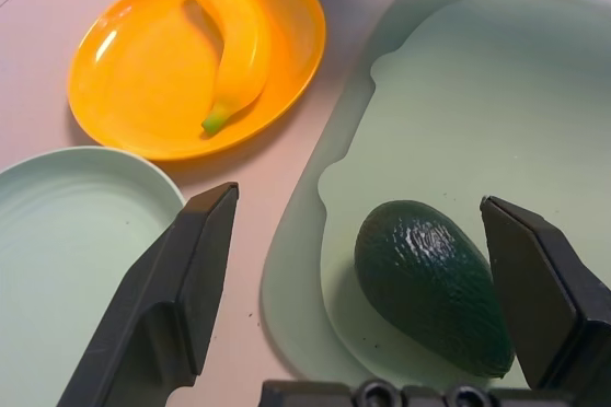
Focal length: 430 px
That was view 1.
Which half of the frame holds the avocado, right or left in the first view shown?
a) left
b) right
b)
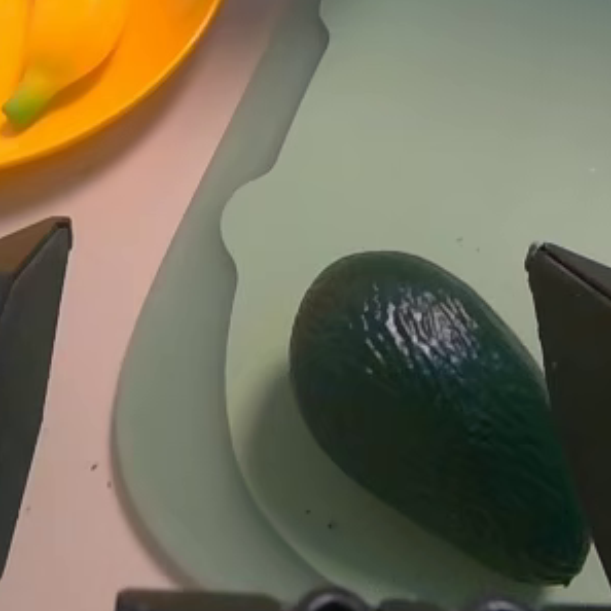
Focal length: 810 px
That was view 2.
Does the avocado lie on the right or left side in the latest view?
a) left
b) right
b)
